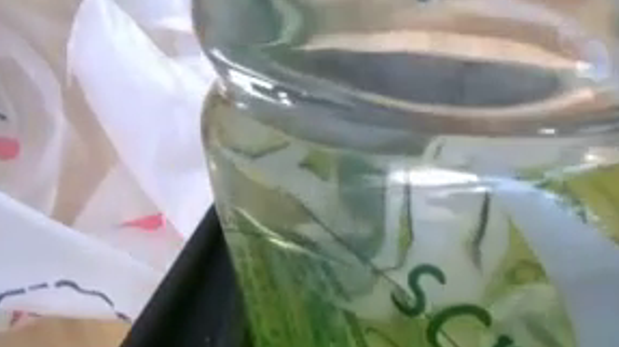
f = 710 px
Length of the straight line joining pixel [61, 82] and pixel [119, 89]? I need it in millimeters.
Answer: Roughly 101mm.
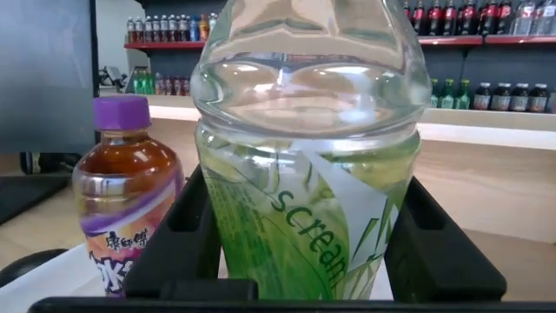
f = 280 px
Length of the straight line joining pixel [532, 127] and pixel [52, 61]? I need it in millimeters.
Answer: Roughly 639mm.
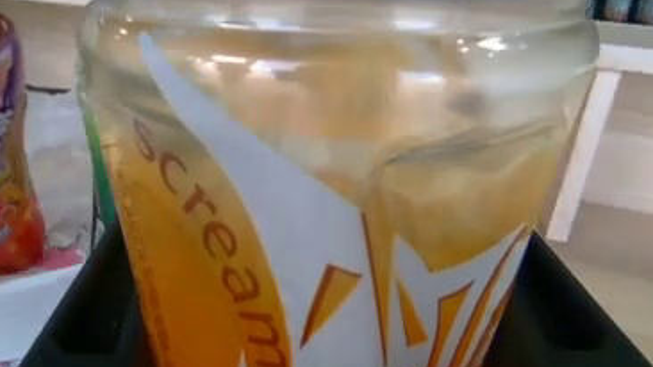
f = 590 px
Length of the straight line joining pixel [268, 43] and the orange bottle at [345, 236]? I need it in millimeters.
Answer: Roughly 22mm.
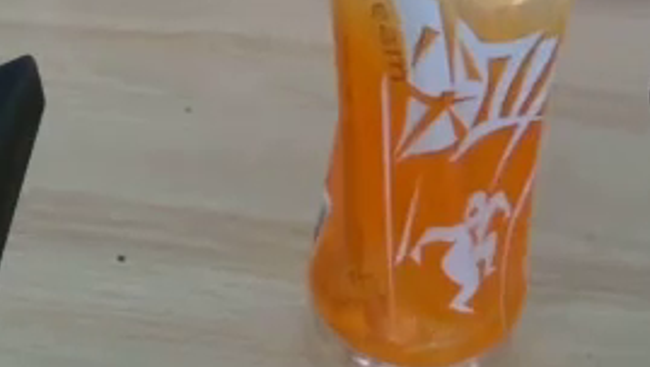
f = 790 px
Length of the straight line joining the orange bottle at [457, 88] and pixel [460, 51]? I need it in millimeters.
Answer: Roughly 10mm.
